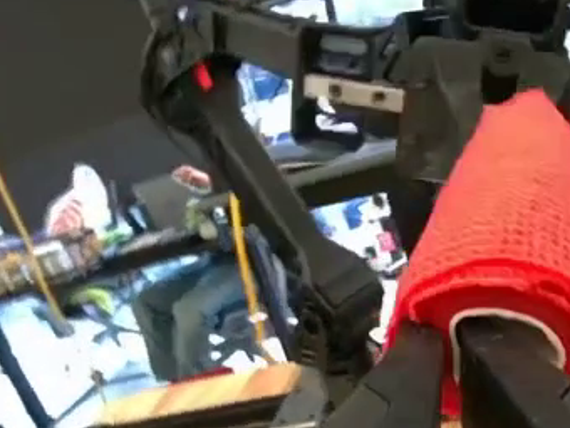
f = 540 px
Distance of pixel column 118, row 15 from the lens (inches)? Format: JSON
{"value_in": 132}
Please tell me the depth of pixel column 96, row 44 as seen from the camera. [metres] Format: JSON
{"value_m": 3.40}
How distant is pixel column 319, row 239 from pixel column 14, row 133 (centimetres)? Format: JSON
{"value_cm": 353}
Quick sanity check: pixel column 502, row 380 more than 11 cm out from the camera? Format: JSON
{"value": false}
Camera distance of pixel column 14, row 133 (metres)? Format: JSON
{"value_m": 3.61}
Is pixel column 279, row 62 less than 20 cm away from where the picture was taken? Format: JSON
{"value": false}
